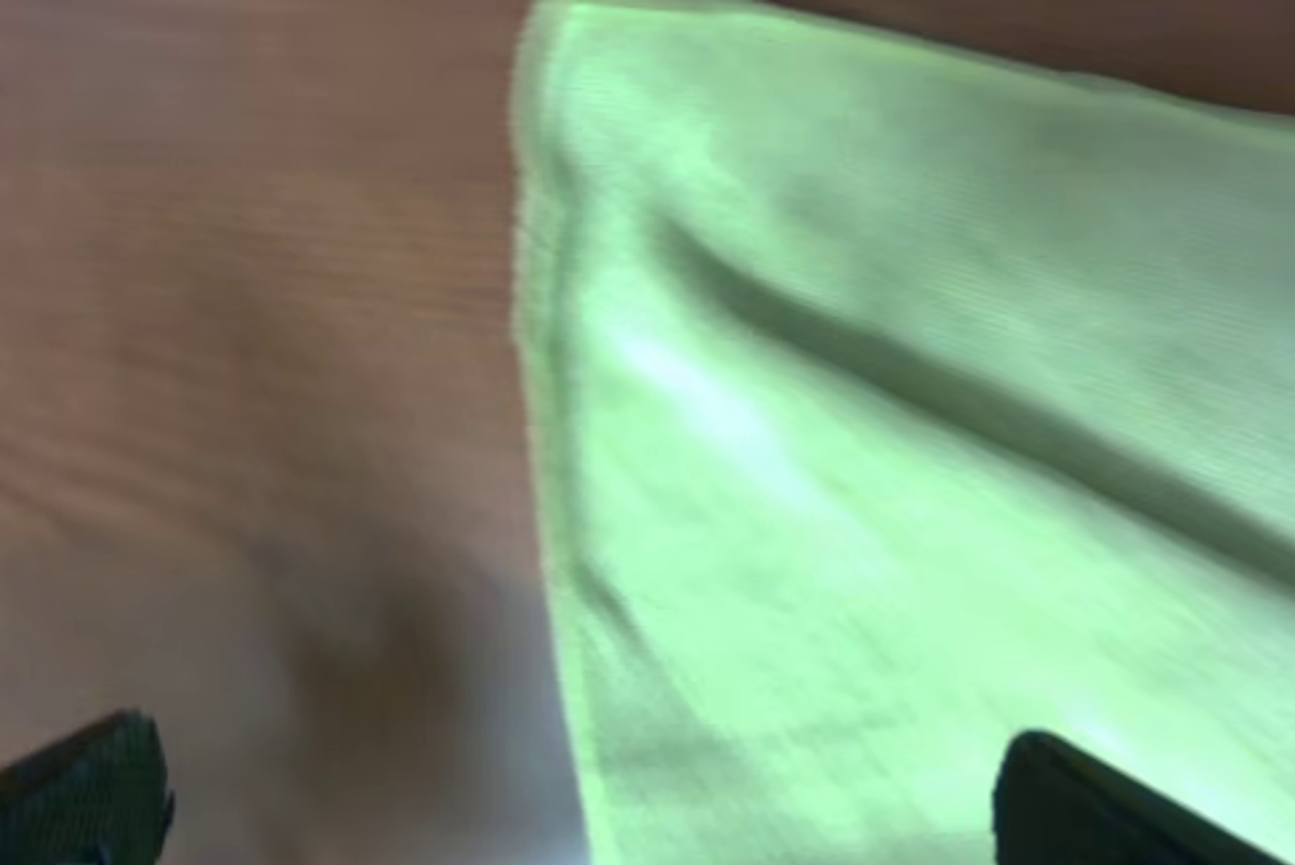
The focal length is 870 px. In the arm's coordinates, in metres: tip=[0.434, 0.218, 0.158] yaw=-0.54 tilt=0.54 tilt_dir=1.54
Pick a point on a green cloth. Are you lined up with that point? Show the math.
Green cloth: at (974, 318)
Spot straight below the gripper: (734, 612)
Gap right in the image ≈ 0.066 m
Gap up in the image ≈ 0.084 m
Image right, in the arm's axes = (cos(yaw), sin(yaw)) = (cos(-0.54), sin(-0.54)) = (0.858, -0.514)
Image up, in the arm's axes = (-sin(yaw), cos(yaw)) = (0.514, 0.858)
Move = gap right · image right + gap up · image up = 0.066 · (0.858, -0.514) + 0.084 · (0.514, 0.858) = (0.100, 0.038) m
Goal = tip + move = (0.434, 0.218) + (0.100, 0.038) = (0.534, 0.256) m
Distance to move = √(0.100² + 0.038²) = 0.107 m
Lined up (within 0.02 m)? 0.107 ≥ 0.02, so no
